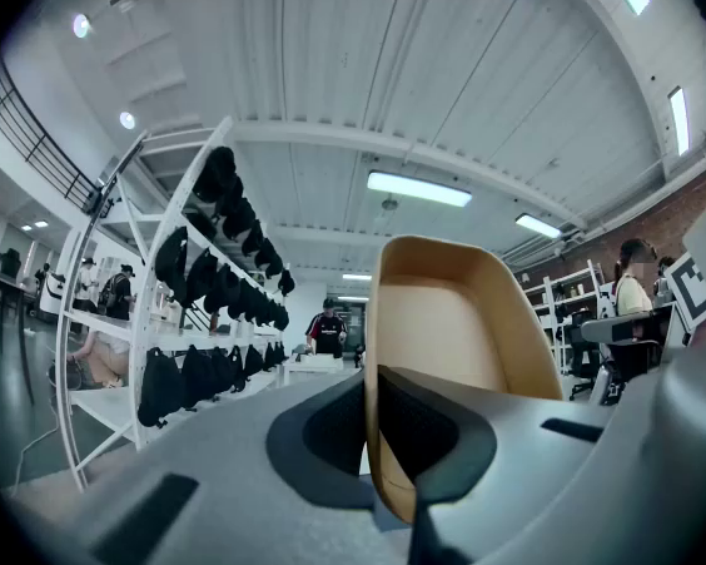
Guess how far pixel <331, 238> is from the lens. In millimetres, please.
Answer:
Close to 3231 mm.
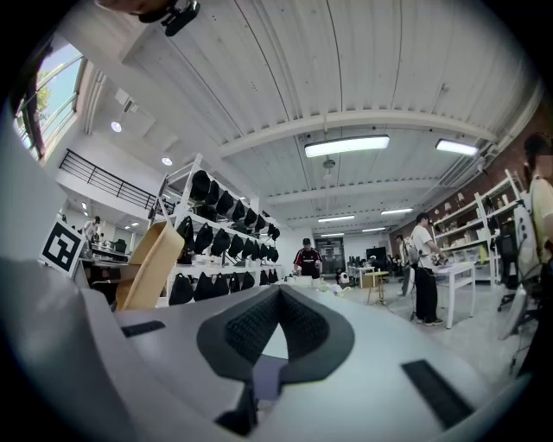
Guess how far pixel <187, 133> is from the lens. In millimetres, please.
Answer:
Close to 1323 mm.
